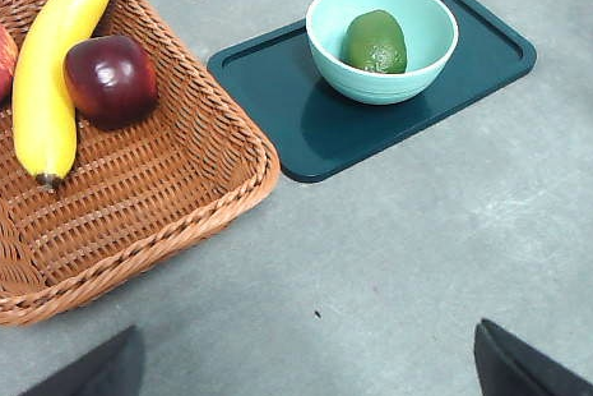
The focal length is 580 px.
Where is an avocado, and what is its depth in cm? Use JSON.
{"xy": [378, 42], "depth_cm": 46.1}
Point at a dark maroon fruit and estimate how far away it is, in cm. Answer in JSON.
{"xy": [112, 81], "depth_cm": 40.6}
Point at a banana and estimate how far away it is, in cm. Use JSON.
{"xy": [54, 60], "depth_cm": 42.7}
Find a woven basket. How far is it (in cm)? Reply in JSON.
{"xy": [151, 213], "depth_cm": 40.8}
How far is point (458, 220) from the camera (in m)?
0.424
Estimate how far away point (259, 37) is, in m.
0.523
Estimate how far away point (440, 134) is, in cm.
47.3
